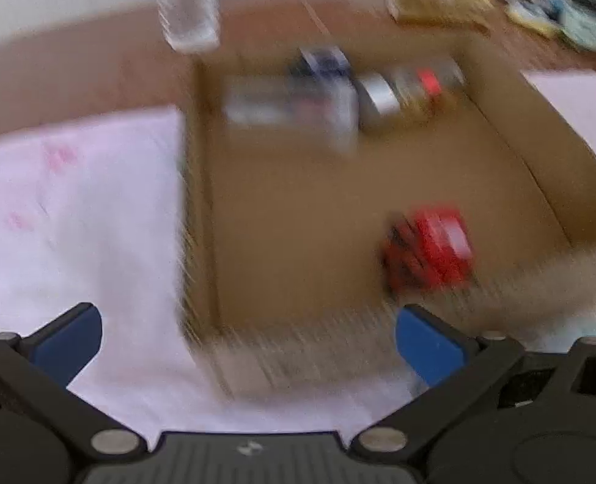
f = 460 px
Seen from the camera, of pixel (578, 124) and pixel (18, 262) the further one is pixel (578, 124).
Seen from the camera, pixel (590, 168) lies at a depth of 0.248 metres.
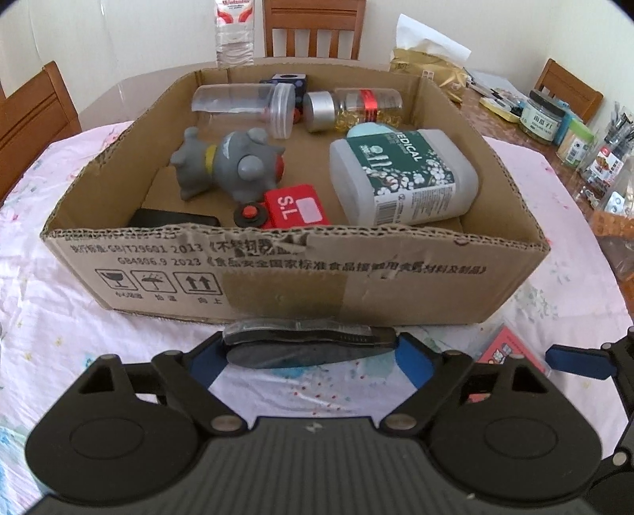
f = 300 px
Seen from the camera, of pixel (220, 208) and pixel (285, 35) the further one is pixel (285, 35).
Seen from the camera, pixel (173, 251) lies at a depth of 0.108 metres.
